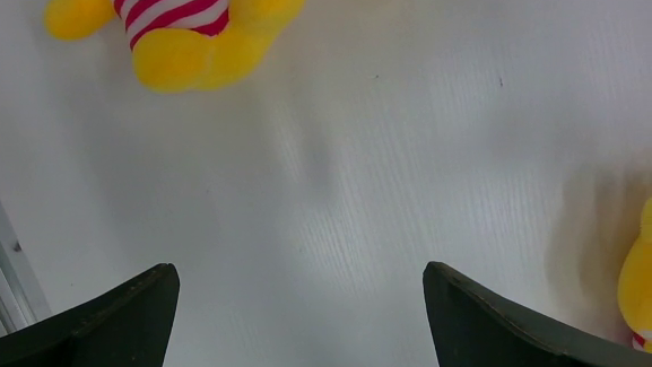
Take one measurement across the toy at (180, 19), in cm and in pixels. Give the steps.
Real size ~ 12.9 cm
Opposite edges: (45, 19), (292, 19)
Size in pixels = 292 - 45 = 247 px
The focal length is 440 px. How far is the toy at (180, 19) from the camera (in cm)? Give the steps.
Distance from the camera = focal length * real size / size in pixels = 440 * 12.9 / 247 = 23.0 cm
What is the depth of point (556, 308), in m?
0.333
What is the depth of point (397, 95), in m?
0.294
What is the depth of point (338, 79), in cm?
29.0
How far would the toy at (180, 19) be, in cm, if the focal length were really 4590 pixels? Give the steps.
Distance from the camera = focal length * real size / size in pixels = 4590 * 12.9 / 247 = 239.7 cm
